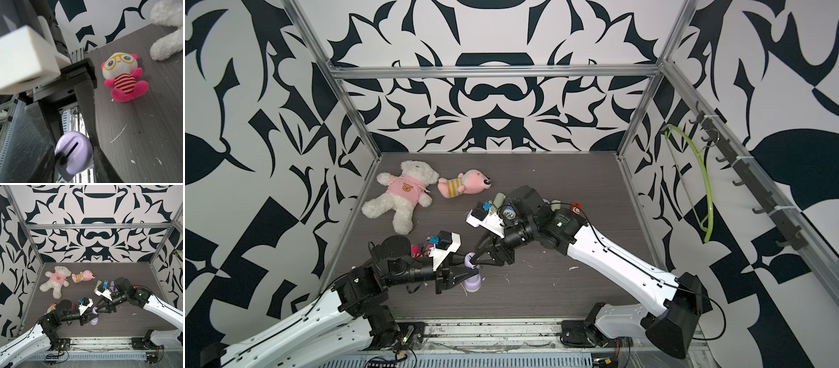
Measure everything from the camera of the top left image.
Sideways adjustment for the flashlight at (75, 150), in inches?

0.1 in to the left

